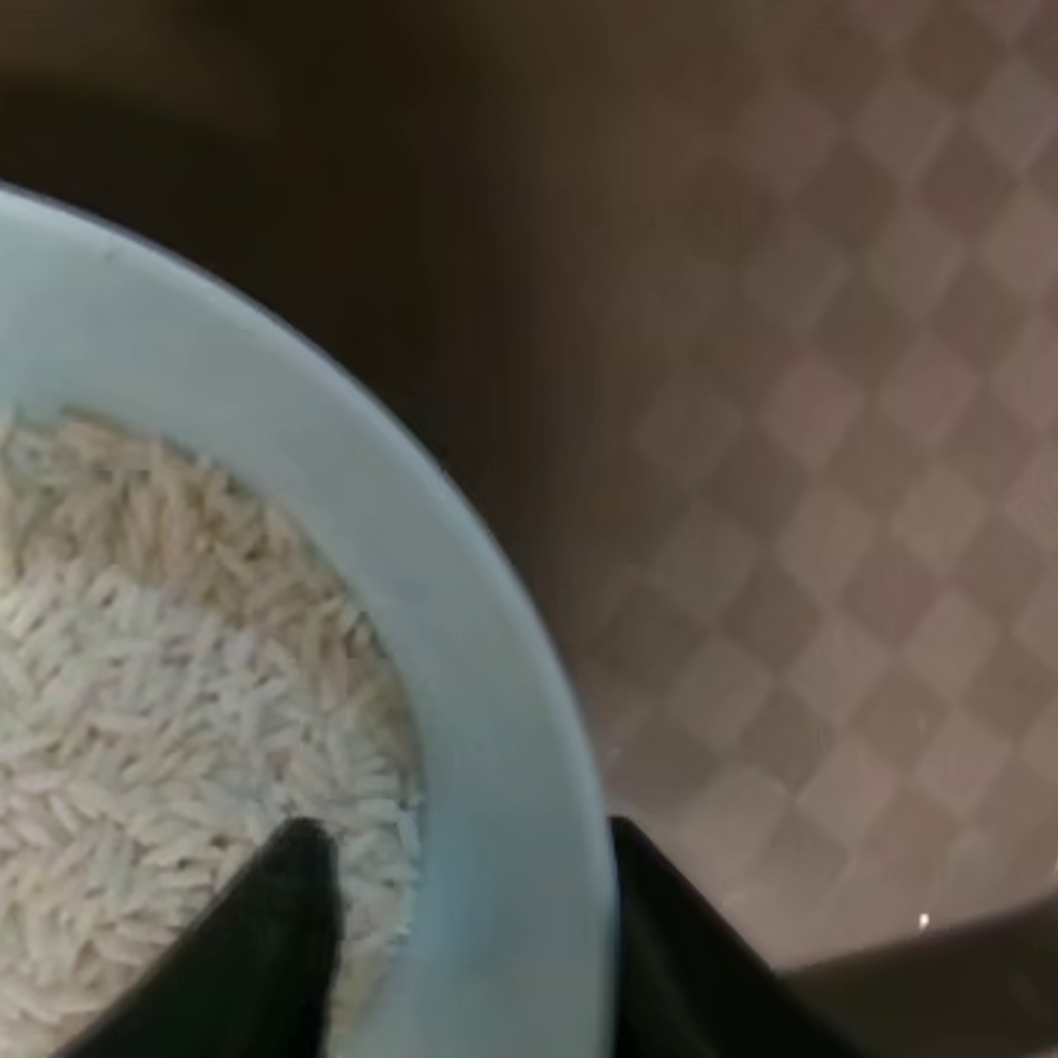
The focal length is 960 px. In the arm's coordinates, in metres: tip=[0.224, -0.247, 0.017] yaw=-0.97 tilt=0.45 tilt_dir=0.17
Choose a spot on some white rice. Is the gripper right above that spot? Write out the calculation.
White rice: at (1, 721)
Where the gripper would land: (415, 821)
Offset right in the image ≈ -0.045 m
Offset up in the image ≈ 0.012 m
Image right, in the arm's axes = (cos(yaw), sin(yaw)) = (cos(-0.97), sin(-0.97)) = (0.565, -0.825)
Image up, in the arm's axes = (-sin(yaw), cos(yaw)) = (0.825, 0.565)
Move = offset right × image right + offset up × image up = -0.045 × (0.565, -0.825) + 0.012 × (0.825, 0.565) = (-0.016, 0.044) m
Target = tip + move = (0.224, -0.247) + (-0.016, 0.044) = (0.208, -0.203) m
Length of the move = √((-0.016)² + 0.044²) = 0.047 m
Lined up (within 0.02 m)? 0.047 ≥ 0.02, so no
